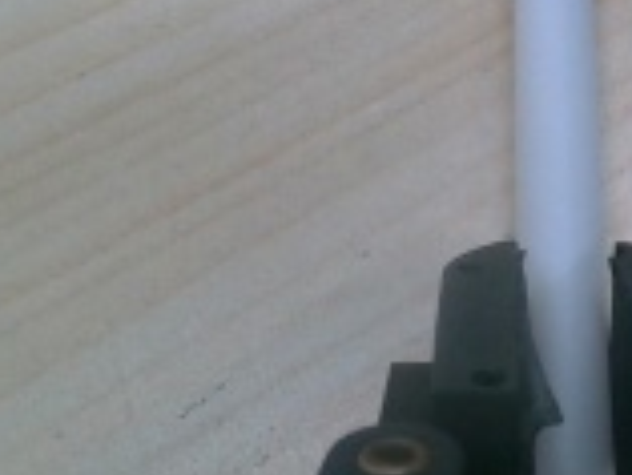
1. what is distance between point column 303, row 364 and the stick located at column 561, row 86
0.053m.
